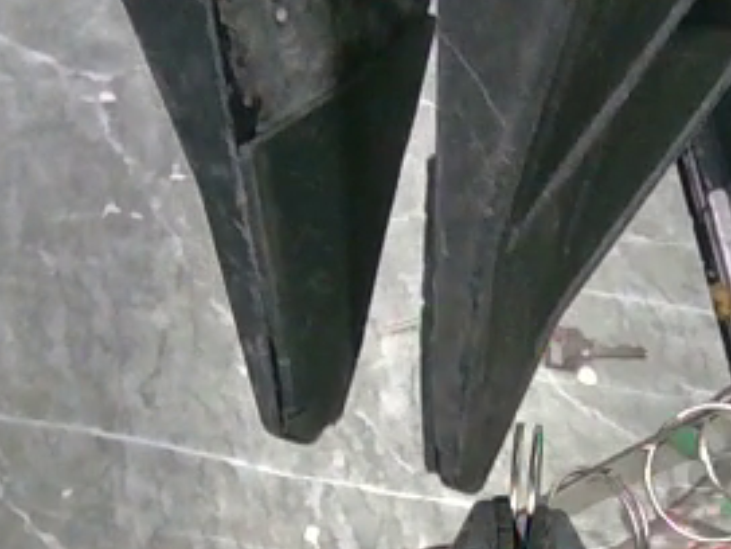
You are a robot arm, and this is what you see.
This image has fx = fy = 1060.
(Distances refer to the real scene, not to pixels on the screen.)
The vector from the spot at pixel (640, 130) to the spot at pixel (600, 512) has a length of 38.4 cm.
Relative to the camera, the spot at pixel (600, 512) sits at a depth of 50.2 cm.
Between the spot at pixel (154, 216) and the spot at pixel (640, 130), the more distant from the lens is the spot at pixel (154, 216).
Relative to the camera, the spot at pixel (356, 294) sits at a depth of 16.4 cm.
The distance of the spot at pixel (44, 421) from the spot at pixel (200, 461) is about 9.0 cm.
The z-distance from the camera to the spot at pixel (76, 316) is 60.8 cm.
